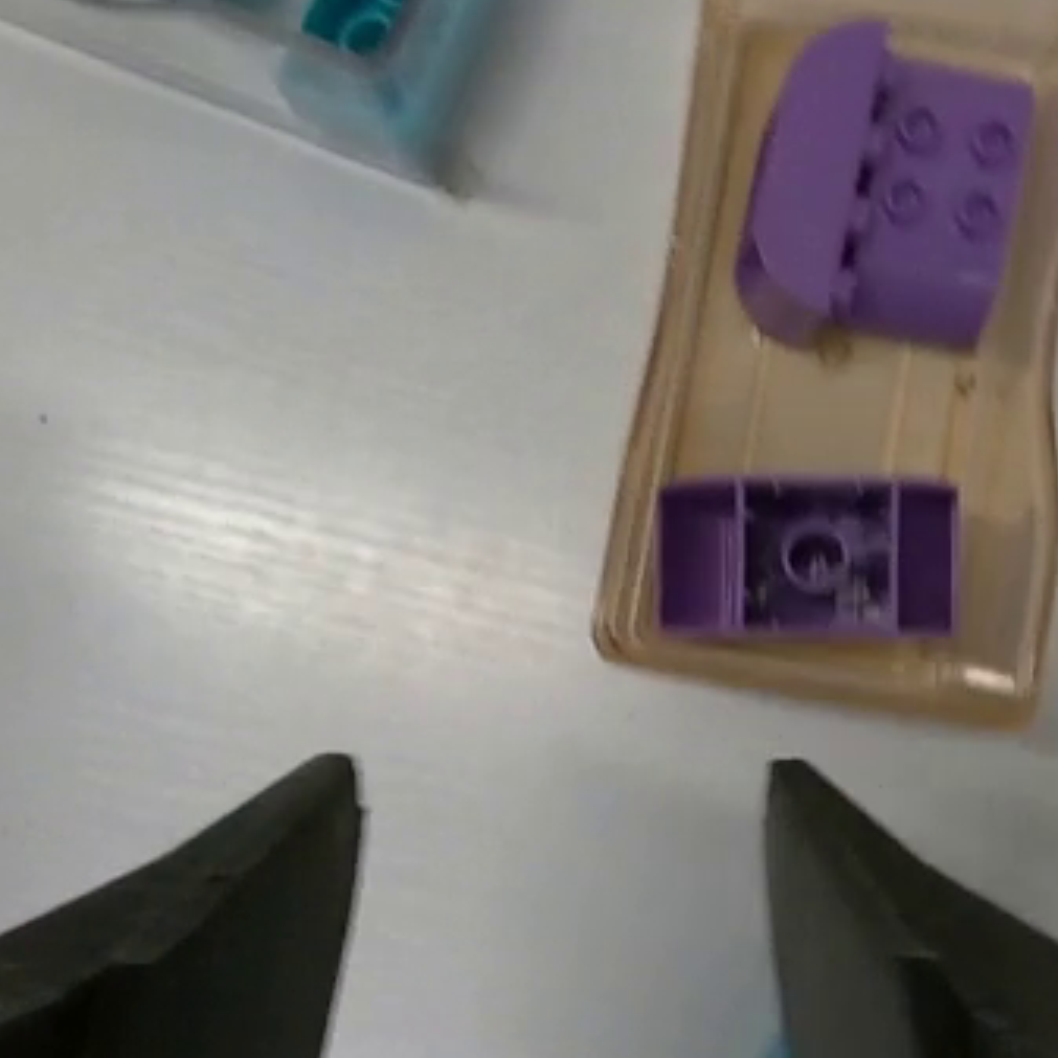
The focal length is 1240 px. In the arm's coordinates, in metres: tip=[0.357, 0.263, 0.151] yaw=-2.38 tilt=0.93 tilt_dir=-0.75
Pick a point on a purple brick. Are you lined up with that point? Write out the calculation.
Purple brick: pixel (886, 183)
Where the gripper would land, going straight down: (630, 746)
Gap right in the picture ≈ 0.056 m
Gap up in the picture ≈ 0.119 m
Picture right, in the arm's axes = (cos(yaw), sin(yaw)) = (cos(-2.38), sin(-2.38)) = (-0.724, -0.690)
Picture up, in the arm's axes = (-sin(yaw), cos(yaw)) = (0.690, -0.724)
Move = gap right × picture right + gap up × picture up = 0.056 × (-0.724, -0.690) + 0.119 × (0.690, -0.724) = (0.042, -0.125) m
Goal = tip + move = (0.357, 0.263) + (0.042, -0.125) = (0.399, 0.138) m
Distance to move = √(0.042² + (-0.125)²) = 0.132 m
Lined up (within 0.02 m)? 0.132 ≥ 0.02, so no
